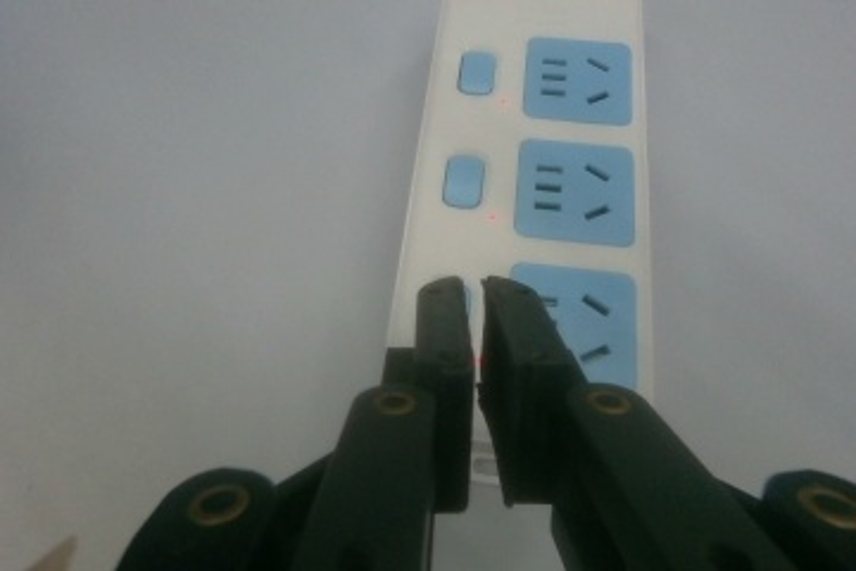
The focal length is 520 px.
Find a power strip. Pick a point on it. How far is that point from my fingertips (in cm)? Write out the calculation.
Where the fingertips would meet: pixel (467, 325), depth ≈ 11.2 cm
Power strip: pixel (526, 210), depth ≈ 15.2 cm
Ahead = object depth - fingertip depth = 15.2 - 11.2 = 4.0 cm
Right of the fingertips ≈ 2.1 cm
Down from the fingertips ≈ -3.1 cm
Distance = sqrt(ahead^2 + right^2 + down^2) = sqrt(4.0^2 + 2.1^2 + (-3.1)^2) = 5.5 cm
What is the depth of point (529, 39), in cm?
17.6
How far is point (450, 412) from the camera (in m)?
0.076
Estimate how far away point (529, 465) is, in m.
0.078
